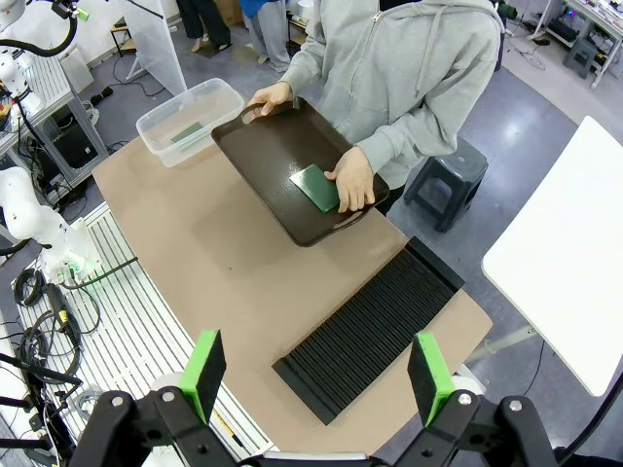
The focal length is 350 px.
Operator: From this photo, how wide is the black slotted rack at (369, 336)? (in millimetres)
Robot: 180mm
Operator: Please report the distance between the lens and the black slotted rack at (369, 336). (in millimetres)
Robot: 780mm
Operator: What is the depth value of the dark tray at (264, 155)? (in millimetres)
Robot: 822mm
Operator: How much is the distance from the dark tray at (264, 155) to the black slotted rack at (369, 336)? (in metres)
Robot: 0.496m
